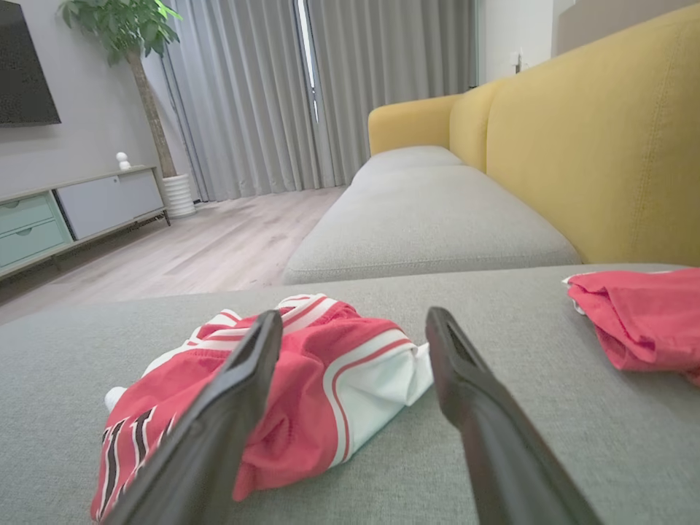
In this picture, how far from the camera is the point at (305,157)?
3.66 meters
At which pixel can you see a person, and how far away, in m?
No person in view
At which pixel can you see any garment, and how far away, in m?
(290,386), 0.19 meters
